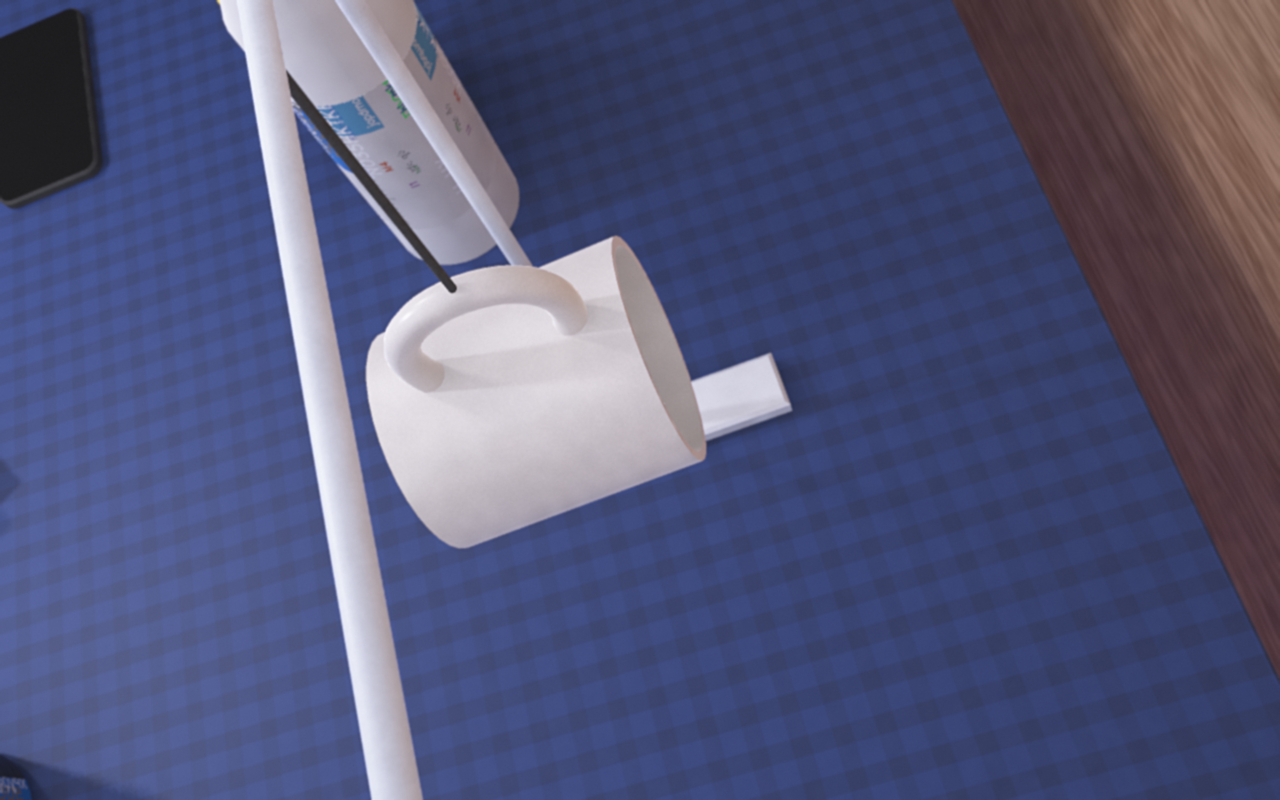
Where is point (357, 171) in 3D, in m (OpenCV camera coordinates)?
(-0.058, -0.047, 0.234)

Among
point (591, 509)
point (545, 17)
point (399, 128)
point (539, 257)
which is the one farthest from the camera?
point (545, 17)

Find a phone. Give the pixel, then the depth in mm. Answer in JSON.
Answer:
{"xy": [47, 109], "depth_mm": 750}

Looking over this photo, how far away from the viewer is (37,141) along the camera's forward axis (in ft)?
2.43

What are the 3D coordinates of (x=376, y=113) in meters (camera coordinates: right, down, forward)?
(-0.121, -0.132, 0.519)

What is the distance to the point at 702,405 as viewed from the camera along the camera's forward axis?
0.56 m

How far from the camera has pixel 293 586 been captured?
1.937ft

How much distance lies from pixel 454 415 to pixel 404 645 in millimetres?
282

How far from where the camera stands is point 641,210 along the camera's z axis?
0.63 metres

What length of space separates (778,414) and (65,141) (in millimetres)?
506

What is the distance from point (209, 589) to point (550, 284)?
0.39 meters

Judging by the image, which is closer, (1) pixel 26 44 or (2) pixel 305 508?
(2) pixel 305 508

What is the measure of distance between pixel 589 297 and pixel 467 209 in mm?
310

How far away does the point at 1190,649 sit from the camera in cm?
48.7

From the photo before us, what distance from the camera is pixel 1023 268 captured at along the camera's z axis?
56.8cm

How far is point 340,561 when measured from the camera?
158 mm

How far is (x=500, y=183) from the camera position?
0.62 metres

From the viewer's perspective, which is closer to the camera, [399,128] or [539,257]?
[399,128]
